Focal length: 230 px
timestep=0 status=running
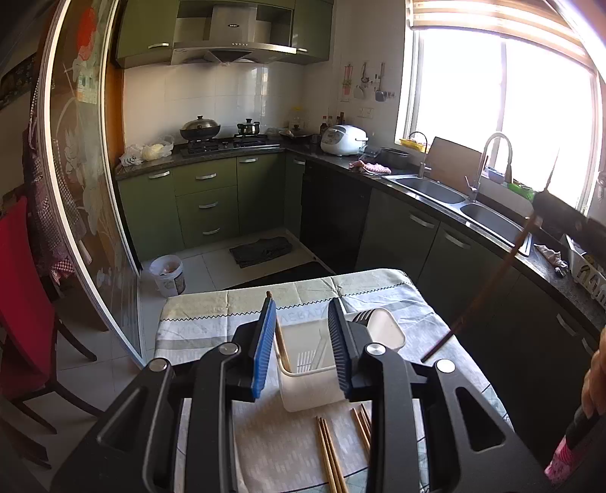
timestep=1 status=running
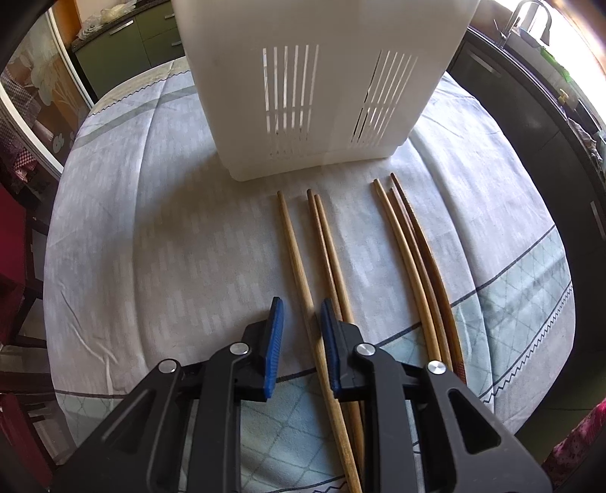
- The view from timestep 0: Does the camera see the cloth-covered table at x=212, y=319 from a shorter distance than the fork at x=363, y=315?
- Nope.
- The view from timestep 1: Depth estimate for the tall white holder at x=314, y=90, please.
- The distance between the lens and the tall white holder at x=314, y=90 is 0.09 metres.
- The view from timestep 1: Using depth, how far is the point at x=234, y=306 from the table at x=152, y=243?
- The segment joining the point at x=234, y=306 and the table at x=152, y=243 has a length of 0.07 metres.
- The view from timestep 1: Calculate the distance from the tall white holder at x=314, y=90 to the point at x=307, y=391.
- distance from the tall white holder at x=314, y=90 to the point at x=307, y=391 is roughly 0.16 metres
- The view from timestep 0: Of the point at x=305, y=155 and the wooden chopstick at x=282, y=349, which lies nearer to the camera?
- In the comparison between the point at x=305, y=155 and the wooden chopstick at x=282, y=349, the closer to the camera is the wooden chopstick at x=282, y=349.
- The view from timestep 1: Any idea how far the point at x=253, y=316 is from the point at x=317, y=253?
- In the real scene, the point at x=253, y=316 and the point at x=317, y=253 are separated by 0.05 metres, point to point.
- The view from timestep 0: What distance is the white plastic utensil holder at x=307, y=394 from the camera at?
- Measured from the camera, the white plastic utensil holder at x=307, y=394 is 0.24 metres away.
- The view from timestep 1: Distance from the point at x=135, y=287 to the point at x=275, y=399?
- The real-world distance between the point at x=275, y=399 and the point at x=135, y=287 is approximately 0.11 metres.
